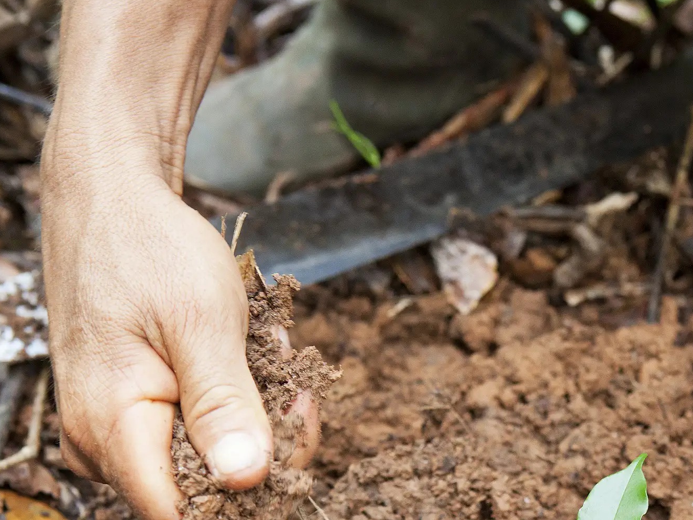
In camera coordinates, the green sprout located at (354,137) has a depth of 67.6 centimetres.
The range from the camera to the wooden stick located at (675,204) is 65.6 centimetres.
Seen from the camera, the clump of soil located at (277,404) lies at a depth of 46.6 centimetres.
The true width of the green sprout located at (354,137) is 0.7 centimetres.
